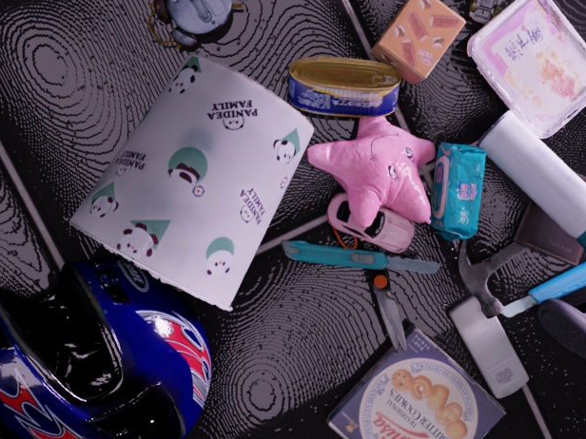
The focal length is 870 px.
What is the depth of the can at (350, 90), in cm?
115.9
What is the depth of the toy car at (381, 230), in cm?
117.4
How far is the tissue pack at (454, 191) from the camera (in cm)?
118.6
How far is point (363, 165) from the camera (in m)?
1.119
